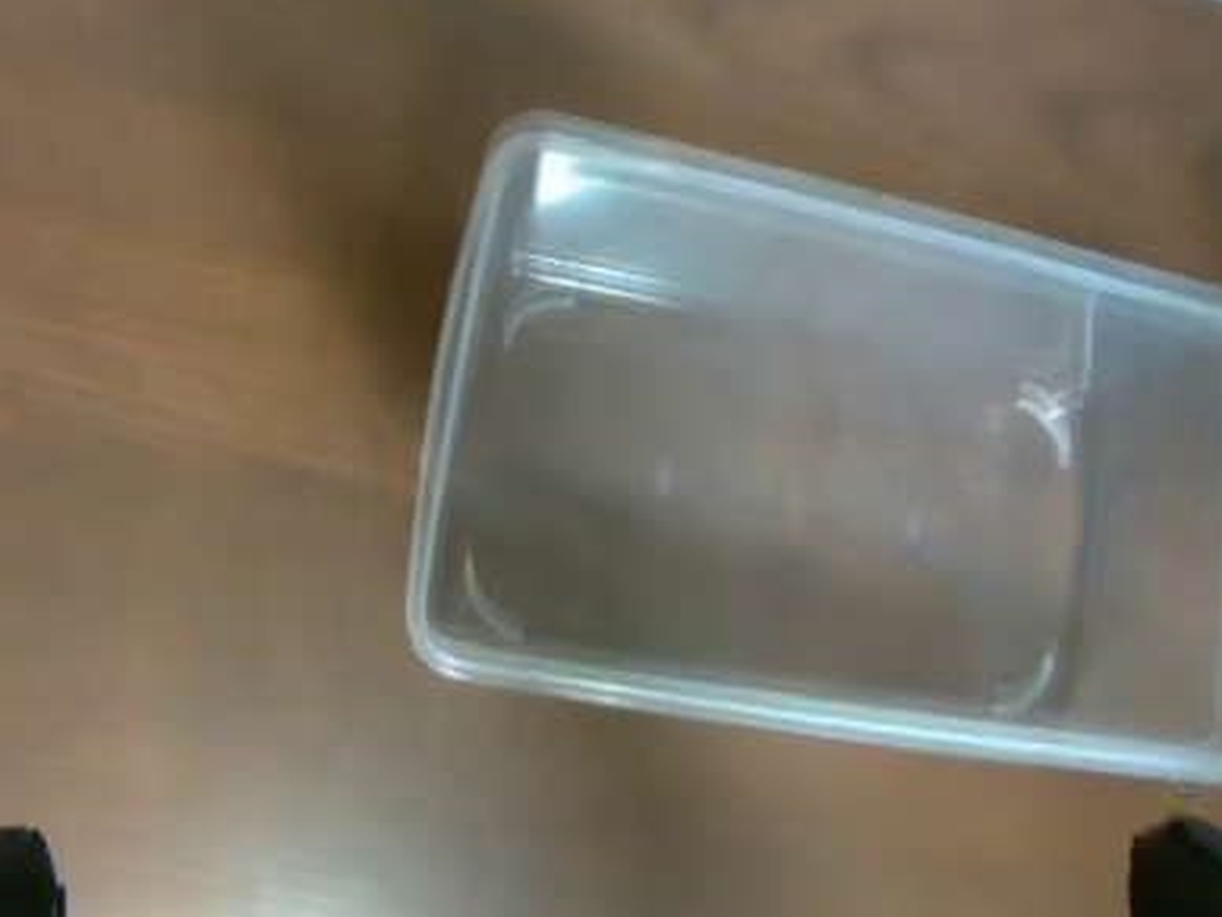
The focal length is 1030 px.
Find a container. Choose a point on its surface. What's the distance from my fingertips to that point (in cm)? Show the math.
Where the fingertips would meet: at (629, 872), depth ≈ 9.5 cm
Container: at (851, 461), depth ≈ 46.3 cm
Forward = object depth - fingertip depth = 46.3 - 9.5 = 36.8 cm
Right of the fingertips ≈ 9.7 cm
Down from the fingertips ≈ -5.5 cm
Total distance = √(forward² + right² + down²) = √(36.8² + 9.7² + (-5.5)²) = 38.5 cm
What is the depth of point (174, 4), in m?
0.42
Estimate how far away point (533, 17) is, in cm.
45.4
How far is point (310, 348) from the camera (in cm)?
41.3
